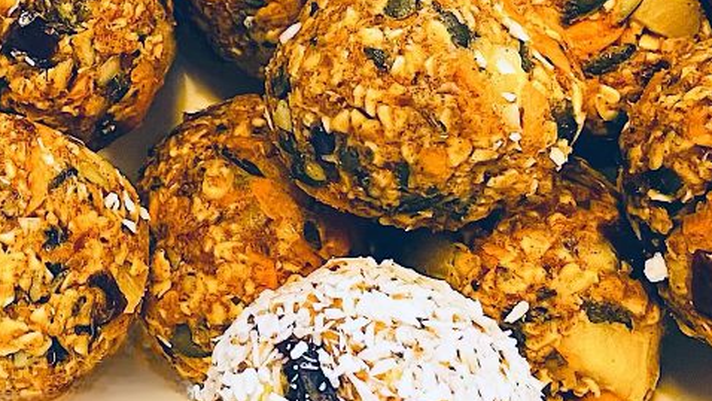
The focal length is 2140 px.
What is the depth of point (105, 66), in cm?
27.8
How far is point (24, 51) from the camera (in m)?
0.28
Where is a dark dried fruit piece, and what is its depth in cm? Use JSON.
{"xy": [307, 385], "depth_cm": 24.9}
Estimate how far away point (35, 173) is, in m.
0.27
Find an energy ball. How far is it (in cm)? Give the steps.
Pixel: (422, 88)
Edges: (280, 46), (577, 133)
Span in pixels = √((577 - 280)² + (133 - 46)²) = 309 px
Real span ≈ 3.7 cm
Distance from the camera = focal length · real span / span in pixels = 2140 · 3.7 / 309 = 25.6 cm
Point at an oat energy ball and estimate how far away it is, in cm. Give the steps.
Pixel: (371, 379)
Edges: (210, 368), (539, 391)
Span in pixels = √((539 - 210)² + (391 - 368)²) = 330 px
Real span ≈ 3.8 cm
Distance from the camera = focal length · real span / span in pixels = 2140 · 3.8 / 330 = 24.6 cm
